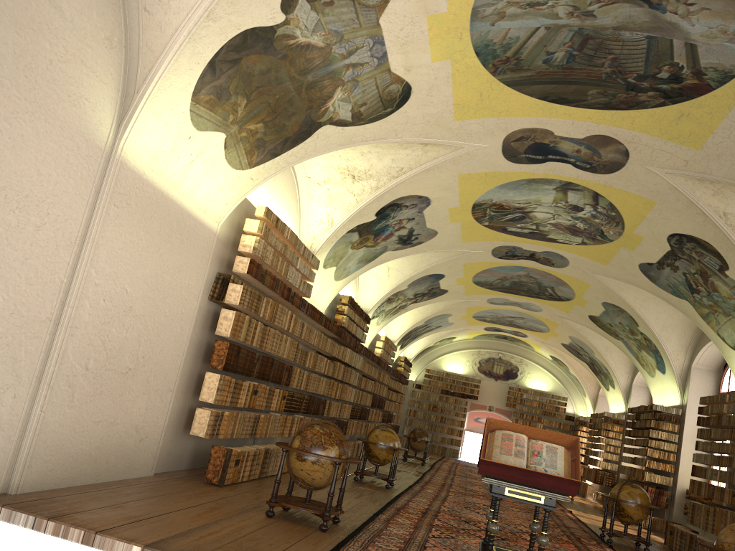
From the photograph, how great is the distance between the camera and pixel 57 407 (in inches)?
294

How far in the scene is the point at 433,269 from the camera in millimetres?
21933

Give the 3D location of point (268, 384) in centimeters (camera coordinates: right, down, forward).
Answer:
(-231, 224, 1487)

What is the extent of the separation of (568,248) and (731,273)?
5.11 m

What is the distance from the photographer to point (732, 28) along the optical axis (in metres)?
8.06

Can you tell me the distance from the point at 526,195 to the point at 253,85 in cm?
841

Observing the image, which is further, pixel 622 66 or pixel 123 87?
pixel 622 66

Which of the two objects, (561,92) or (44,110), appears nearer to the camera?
(44,110)

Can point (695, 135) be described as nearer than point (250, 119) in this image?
No

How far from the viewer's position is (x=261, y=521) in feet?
27.6

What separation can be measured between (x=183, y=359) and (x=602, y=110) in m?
8.18

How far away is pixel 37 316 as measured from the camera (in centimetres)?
700

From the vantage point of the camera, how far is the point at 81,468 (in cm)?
814

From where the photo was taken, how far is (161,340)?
375 inches

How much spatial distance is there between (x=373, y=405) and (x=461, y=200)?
41.9 feet

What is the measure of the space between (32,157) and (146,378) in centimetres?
386

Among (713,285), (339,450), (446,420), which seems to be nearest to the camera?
(339,450)

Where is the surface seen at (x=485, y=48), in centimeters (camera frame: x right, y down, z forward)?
(178, -361, 958)

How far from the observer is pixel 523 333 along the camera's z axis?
34666mm

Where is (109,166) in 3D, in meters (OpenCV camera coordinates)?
(-3.11, -1.46, 7.67)

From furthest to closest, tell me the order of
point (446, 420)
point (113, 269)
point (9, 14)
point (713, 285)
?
point (446, 420), point (713, 285), point (113, 269), point (9, 14)

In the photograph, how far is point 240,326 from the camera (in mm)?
10951

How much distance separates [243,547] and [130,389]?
3171 mm
